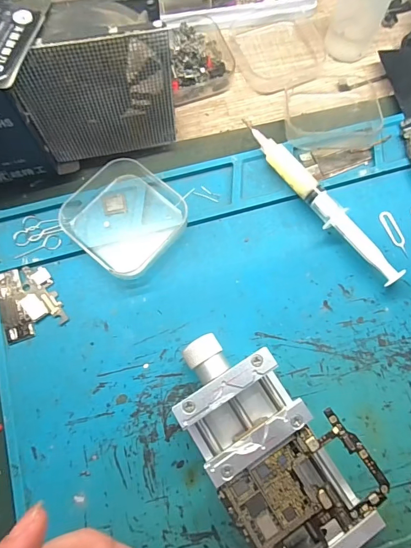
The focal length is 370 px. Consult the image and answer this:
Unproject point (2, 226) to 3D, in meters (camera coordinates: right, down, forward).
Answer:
(-0.129, -0.030, 0.243)

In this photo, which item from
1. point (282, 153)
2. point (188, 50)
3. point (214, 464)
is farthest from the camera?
point (188, 50)

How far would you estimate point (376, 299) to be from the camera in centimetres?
22.7

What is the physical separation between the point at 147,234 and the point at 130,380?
89mm

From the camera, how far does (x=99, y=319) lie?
22.5 centimetres

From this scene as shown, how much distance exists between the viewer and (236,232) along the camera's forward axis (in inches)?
9.59

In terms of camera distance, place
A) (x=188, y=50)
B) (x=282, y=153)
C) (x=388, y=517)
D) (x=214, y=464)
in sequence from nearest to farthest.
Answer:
(x=214, y=464)
(x=388, y=517)
(x=282, y=153)
(x=188, y=50)

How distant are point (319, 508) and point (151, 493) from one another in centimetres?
8.7

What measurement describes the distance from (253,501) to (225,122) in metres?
0.24

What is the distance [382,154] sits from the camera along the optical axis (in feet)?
0.84

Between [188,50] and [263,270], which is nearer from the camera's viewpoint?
[263,270]

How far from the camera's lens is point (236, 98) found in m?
0.28

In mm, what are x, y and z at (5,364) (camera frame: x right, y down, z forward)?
(-114, 52, 215)

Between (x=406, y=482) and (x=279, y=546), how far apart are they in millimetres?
83

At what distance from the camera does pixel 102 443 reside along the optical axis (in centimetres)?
20.4

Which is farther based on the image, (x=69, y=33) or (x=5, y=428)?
(x=5, y=428)

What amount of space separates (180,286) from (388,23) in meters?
0.27

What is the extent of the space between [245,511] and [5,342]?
0.16 meters

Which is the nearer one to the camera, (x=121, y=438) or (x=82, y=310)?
(x=121, y=438)

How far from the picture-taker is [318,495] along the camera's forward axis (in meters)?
0.17

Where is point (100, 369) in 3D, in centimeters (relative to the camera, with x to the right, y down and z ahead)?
(-6.0, 5.5, 21.6)

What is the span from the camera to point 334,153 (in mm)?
257

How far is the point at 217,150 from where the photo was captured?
0.868ft
